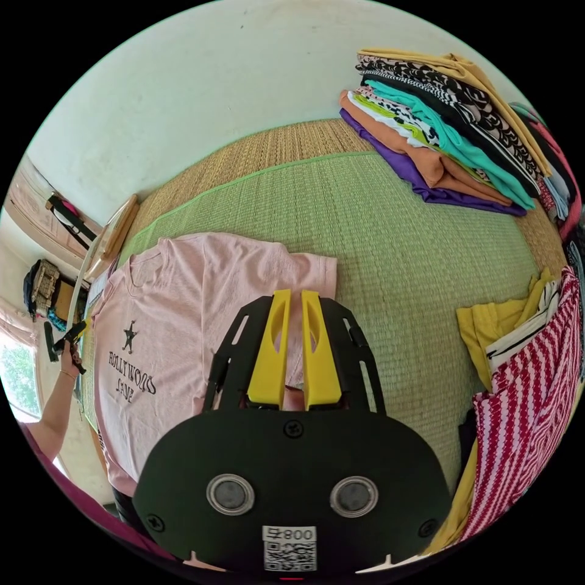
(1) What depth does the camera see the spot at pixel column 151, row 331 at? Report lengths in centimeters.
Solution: It's roughly 22.5 cm from the lens.
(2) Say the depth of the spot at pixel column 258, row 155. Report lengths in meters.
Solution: It's about 0.304 m away.
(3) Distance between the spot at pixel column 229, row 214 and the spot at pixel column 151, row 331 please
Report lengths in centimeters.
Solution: I'd say 24.0 cm.
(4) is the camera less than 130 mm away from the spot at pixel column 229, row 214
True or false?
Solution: False.
